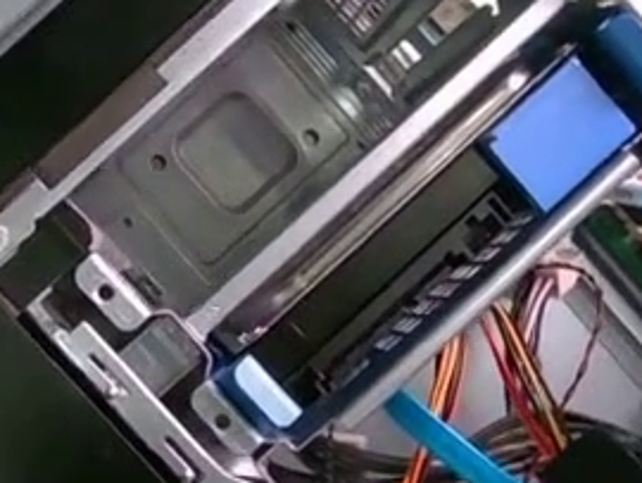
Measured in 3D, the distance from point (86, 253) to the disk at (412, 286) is 7.0 cm.
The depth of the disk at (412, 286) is 20.9 cm.
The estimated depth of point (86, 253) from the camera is 19.0 cm.
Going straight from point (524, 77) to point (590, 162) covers 2.4 cm.
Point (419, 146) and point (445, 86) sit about 1.4 cm from each other.
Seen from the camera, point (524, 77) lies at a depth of 21.8 cm.
